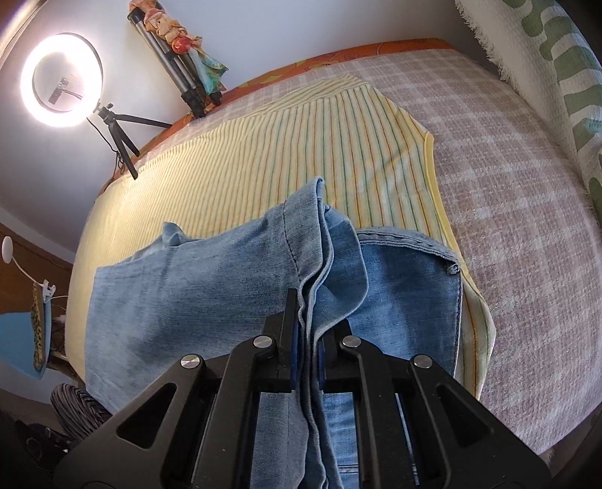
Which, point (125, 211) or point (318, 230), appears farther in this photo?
point (125, 211)

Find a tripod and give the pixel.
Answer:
[115, 129]

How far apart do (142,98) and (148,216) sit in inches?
13.22

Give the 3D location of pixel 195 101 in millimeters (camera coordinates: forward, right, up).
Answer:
(358, -209, 267)

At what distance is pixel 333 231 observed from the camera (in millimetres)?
119

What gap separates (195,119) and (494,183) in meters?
0.51

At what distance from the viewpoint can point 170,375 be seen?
56 mm

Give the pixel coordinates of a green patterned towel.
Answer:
(557, 75)

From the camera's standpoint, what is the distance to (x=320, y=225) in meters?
0.11

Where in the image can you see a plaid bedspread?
[507, 225]

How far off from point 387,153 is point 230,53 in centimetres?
39.6

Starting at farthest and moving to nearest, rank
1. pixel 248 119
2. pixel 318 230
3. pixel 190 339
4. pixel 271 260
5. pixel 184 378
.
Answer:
pixel 248 119, pixel 190 339, pixel 271 260, pixel 318 230, pixel 184 378

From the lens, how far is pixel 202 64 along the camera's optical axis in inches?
12.16

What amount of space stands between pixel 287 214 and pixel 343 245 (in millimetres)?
37

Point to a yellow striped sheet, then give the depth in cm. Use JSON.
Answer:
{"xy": [263, 150], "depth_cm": 26.2}

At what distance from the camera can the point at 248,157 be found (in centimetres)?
26.9

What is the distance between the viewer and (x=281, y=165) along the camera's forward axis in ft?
0.78

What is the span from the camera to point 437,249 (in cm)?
10.6

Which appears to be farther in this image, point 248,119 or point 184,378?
point 248,119

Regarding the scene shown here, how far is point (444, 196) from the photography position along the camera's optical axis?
0.16 meters

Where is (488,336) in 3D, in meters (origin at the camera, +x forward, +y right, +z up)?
(0.106, 0.122, -0.064)
